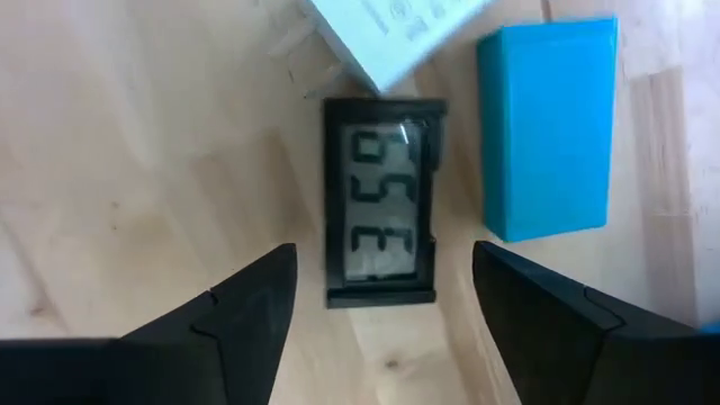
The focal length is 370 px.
To stop the teal block near (546, 127) from being pushed sideways into the white block near (389, 33), which side of the teal block near (546, 127) should a stopper go on, right or left, as the camera sees it?
(A) right
(B) left
(B)
If the image were rotated 90 degrees counterclockwise, would the white block near (389, 33) be above or below the teal block near (546, 127)?
(A) above
(B) below
(B)
